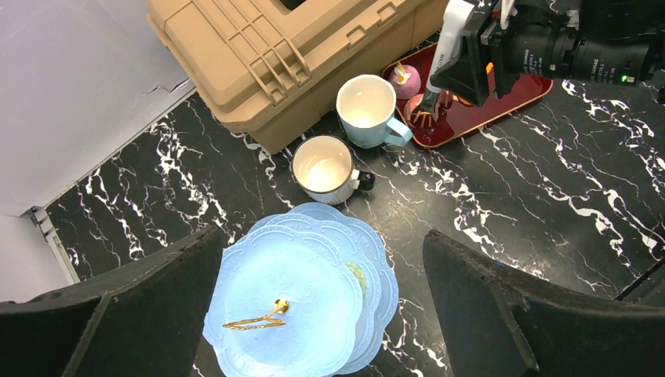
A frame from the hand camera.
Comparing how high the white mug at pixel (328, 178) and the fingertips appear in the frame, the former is higher.
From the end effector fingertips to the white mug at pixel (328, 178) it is 33cm.
